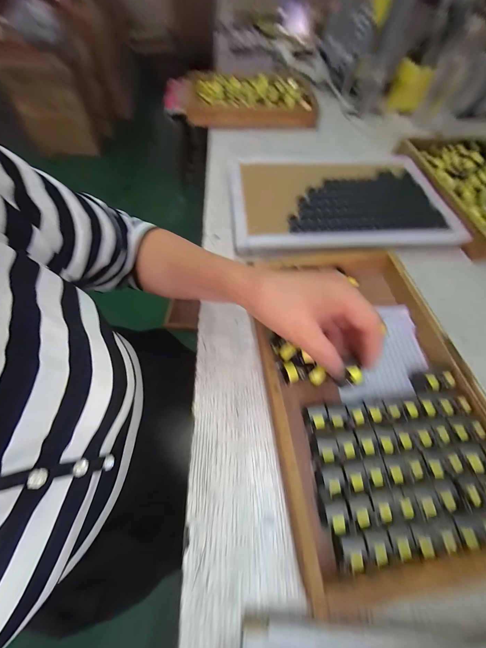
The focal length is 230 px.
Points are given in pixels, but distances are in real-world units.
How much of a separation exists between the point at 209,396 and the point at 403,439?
20.7 centimetres

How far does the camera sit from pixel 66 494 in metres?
0.163

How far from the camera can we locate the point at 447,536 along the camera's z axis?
0.185 metres

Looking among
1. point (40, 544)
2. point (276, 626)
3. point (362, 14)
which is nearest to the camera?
point (40, 544)

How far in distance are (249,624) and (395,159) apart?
0.739 metres

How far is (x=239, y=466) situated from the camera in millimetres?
231

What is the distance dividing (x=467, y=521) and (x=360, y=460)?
9.3cm

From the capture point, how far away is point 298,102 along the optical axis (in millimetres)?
591

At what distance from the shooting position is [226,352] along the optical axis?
0.296m

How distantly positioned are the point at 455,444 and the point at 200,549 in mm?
263

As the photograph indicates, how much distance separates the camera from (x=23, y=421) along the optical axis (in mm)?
145

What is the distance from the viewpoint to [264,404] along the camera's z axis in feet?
0.861

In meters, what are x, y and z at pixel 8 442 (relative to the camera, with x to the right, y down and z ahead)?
(-0.142, 0.072, 0.139)

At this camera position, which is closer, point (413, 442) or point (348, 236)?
point (413, 442)

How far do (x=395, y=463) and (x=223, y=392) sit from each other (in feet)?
0.610

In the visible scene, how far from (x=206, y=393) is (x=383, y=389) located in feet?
0.676

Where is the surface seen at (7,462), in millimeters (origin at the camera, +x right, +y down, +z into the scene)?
(-141, 83, 137)

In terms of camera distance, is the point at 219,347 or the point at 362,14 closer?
the point at 219,347

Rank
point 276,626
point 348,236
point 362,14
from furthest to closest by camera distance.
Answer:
point 362,14, point 348,236, point 276,626

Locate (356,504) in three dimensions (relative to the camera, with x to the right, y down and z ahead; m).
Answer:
(0.100, 0.160, 0.197)

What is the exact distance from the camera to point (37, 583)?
0.478 ft

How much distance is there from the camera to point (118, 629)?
0.745m
